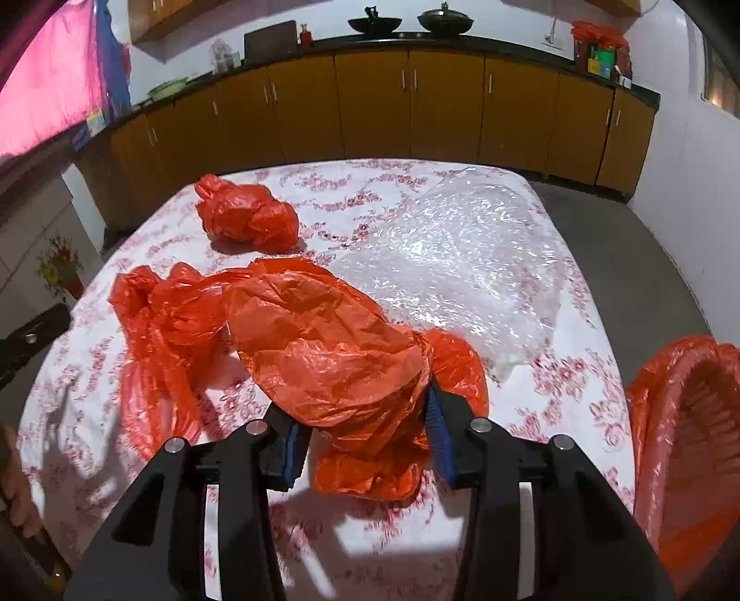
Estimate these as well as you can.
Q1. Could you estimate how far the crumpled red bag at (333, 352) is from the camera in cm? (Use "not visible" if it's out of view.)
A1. 8.1

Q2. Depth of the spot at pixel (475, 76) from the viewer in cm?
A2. 100.2

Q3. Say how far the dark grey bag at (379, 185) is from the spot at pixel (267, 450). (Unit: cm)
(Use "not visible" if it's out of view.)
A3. not visible

